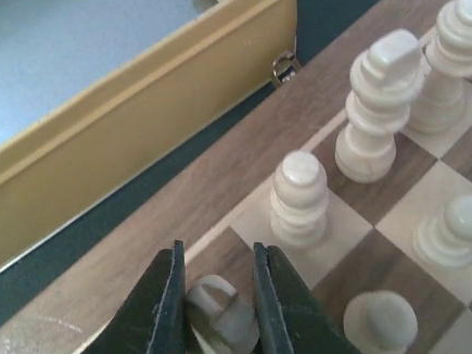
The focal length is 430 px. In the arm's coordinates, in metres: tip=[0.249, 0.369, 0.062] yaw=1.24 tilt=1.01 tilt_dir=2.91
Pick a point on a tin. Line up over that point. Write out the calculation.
Tin: at (80, 156)
Spot straight below the gripper: (218, 272)
Gap right in the image ≈ -0.049 m
Gap up in the image ≈ 0.044 m
Image right, in the arm's axes = (cos(yaw), sin(yaw)) = (cos(1.24), sin(1.24)) = (0.325, 0.946)
Image up, in the arm's axes = (-sin(yaw), cos(yaw)) = (-0.946, 0.325)
Move = gap right * image right + gap up * image up = -0.049 * (0.325, 0.946) + 0.044 * (-0.946, 0.325) = (-0.058, -0.032) m
New position = tip + move = (0.249, 0.369) + (-0.058, -0.032) = (0.191, 0.337) m
Distance to move = sqrt((-0.058)^2 + (-0.032)^2) = 0.066 m
Lined up before the move (within 0.02 m)? 0.066 >= 0.02, so no
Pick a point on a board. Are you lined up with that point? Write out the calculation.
Board: at (211, 200)
Spot straight below the gripper: (218, 272)
Gap right in the image ≈ -0.006 m
Gap up in the image ≈ 0.030 m
Image right, in the arm's axes = (cos(yaw), sin(yaw)) = (cos(1.24), sin(1.24)) = (0.325, 0.946)
Image up, in the arm's axes = (-sin(yaw), cos(yaw)) = (-0.946, 0.325)
Move = gap right * image right + gap up * image up = -0.006 * (0.325, 0.946) + 0.030 * (-0.946, 0.325) = (-0.030, 0.004) m
New position = tip + move = (0.249, 0.369) + (-0.030, 0.004) = (0.219, 0.373) m
Distance to move = sqrt((-0.030)^2 + 0.004^2) = 0.030 m
Lined up (within 0.02 m)? 0.030 >= 0.02, so no
